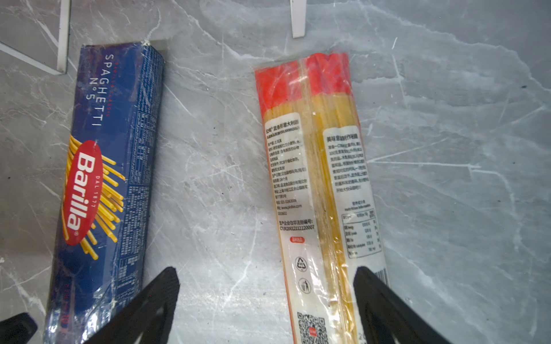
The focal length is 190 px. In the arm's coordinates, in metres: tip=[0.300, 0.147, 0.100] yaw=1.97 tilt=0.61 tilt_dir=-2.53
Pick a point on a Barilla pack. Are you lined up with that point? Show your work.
Barilla pack: pixel (102, 226)
Where the gripper would land, going straight down: (279, 241)
Gap right in the image ≈ -0.150 m
Gap up in the image ≈ 0.012 m
Image right, in the arm's axes = (cos(yaw), sin(yaw)) = (cos(1.97), sin(1.97)) = (-0.389, 0.921)
Image up, in the arm's axes = (-sin(yaw), cos(yaw)) = (-0.921, -0.389)
Move = gap right * image right + gap up * image up = -0.150 * (-0.389, 0.921) + 0.012 * (-0.921, -0.389) = (0.047, -0.143) m
New position = tip + move = (0.300, 0.147) + (0.047, -0.143) = (0.347, 0.004) m
Length of the move = sqrt(0.047^2 + (-0.143)^2) = 0.151 m
Lined up (within 0.02 m)? 0.151 >= 0.02, so no
